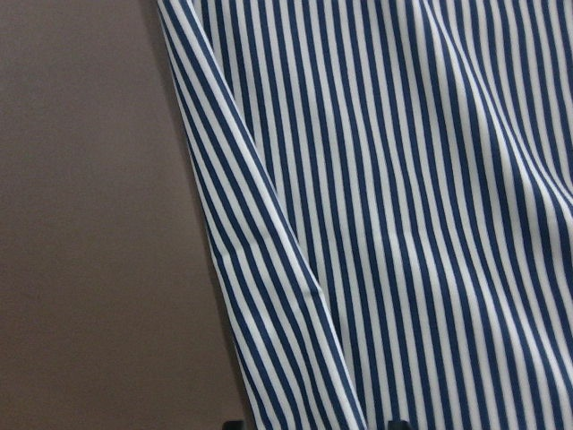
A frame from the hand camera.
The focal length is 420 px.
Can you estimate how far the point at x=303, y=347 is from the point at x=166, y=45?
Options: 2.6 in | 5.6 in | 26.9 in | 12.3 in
5.6 in
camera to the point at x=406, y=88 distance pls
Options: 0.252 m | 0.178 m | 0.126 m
0.178 m
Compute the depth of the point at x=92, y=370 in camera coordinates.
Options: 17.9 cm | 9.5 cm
17.9 cm
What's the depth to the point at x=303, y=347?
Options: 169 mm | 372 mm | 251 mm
169 mm
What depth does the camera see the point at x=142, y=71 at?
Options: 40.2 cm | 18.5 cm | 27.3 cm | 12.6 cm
18.5 cm
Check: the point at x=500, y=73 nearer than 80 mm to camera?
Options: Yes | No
No
